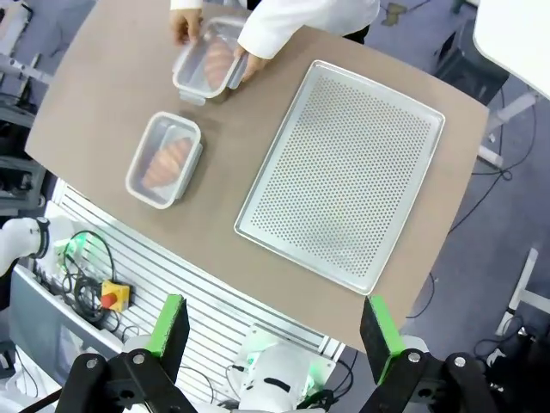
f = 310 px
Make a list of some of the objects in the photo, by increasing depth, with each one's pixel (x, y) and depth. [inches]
perforated metal tray: [336, 188], 24.0 in
croissant: [166, 166], 24.9 in
croissant: [219, 58], 25.8 in
black chair: [460, 64], 40.6 in

